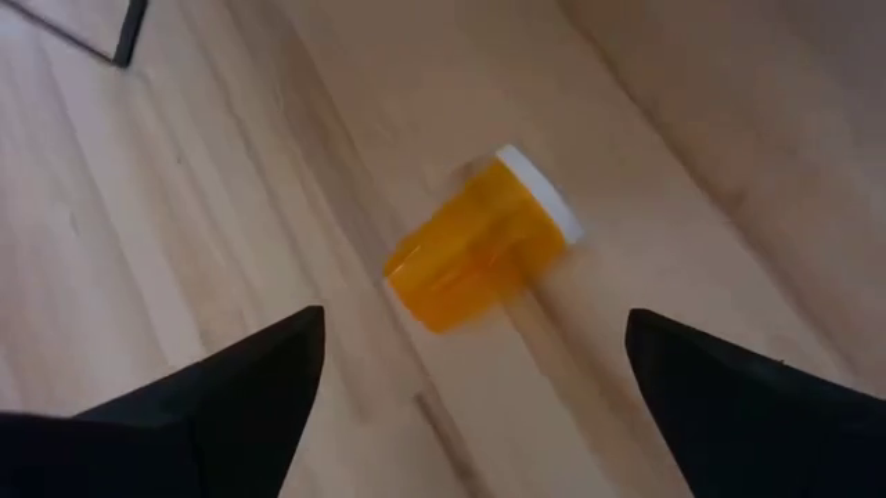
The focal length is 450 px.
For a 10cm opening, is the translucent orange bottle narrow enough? yes
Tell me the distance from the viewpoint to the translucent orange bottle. 16.0cm
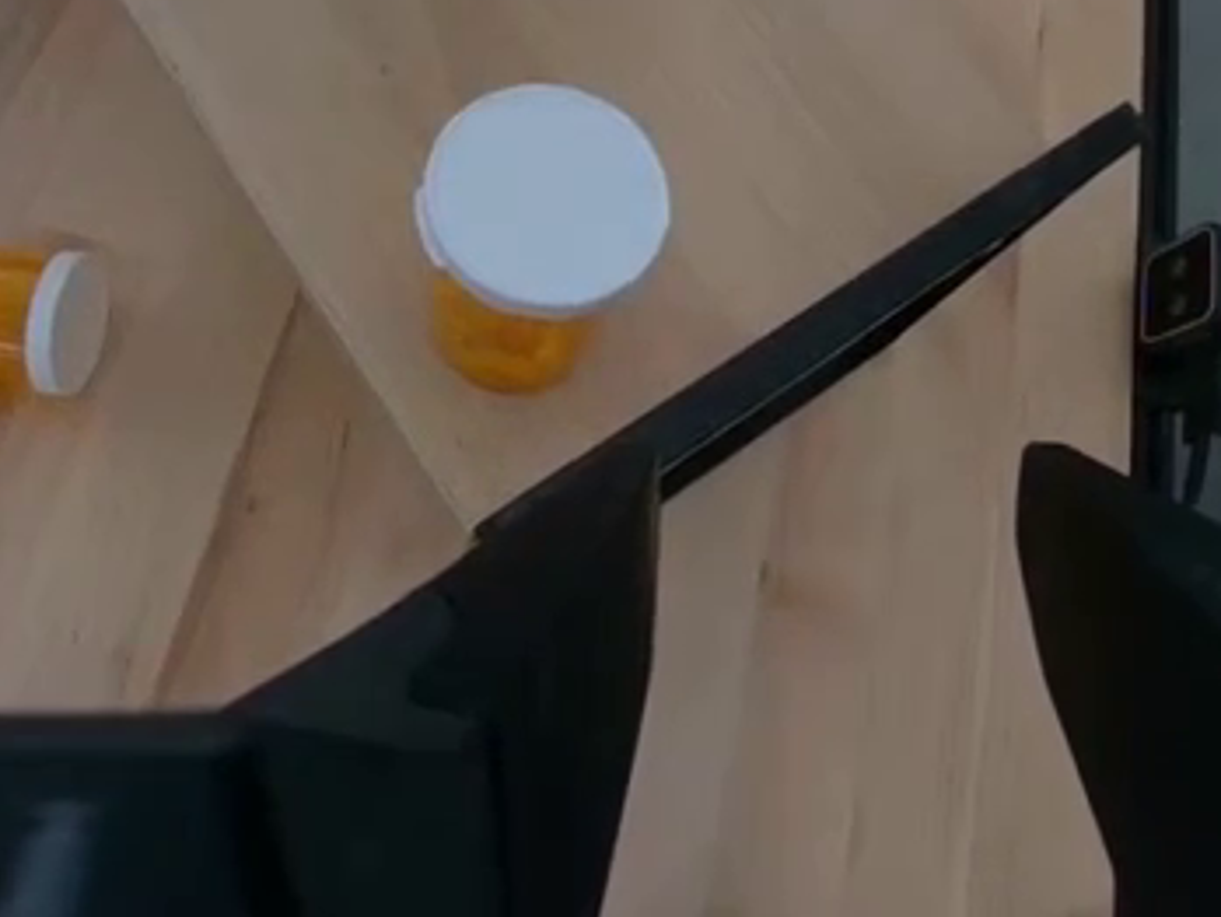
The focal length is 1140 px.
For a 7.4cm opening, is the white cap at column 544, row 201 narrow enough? yes
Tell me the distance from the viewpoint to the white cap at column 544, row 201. 20.7cm
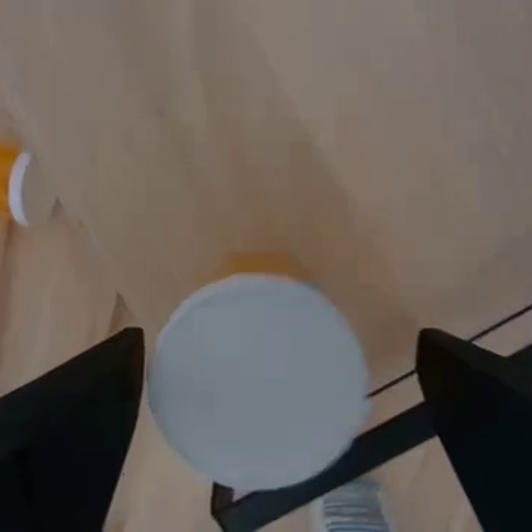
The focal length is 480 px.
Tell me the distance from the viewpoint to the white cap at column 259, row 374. 9.7cm
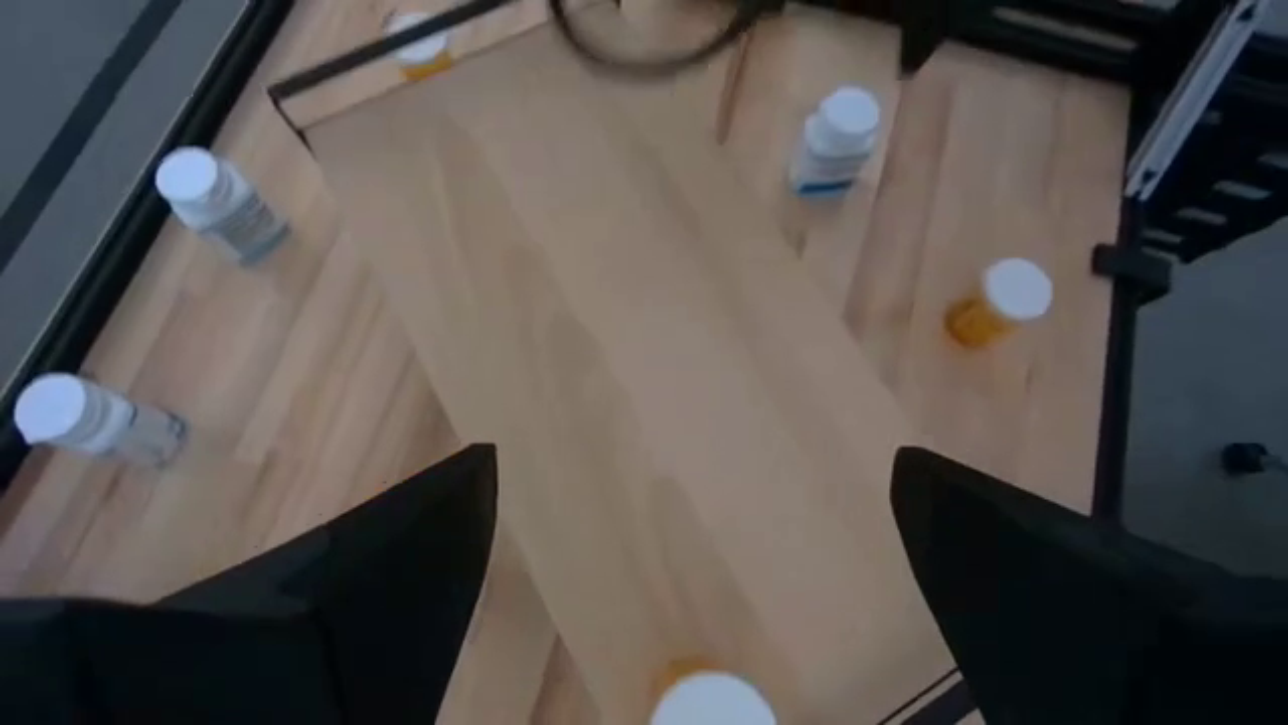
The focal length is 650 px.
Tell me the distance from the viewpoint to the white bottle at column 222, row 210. 43.4cm
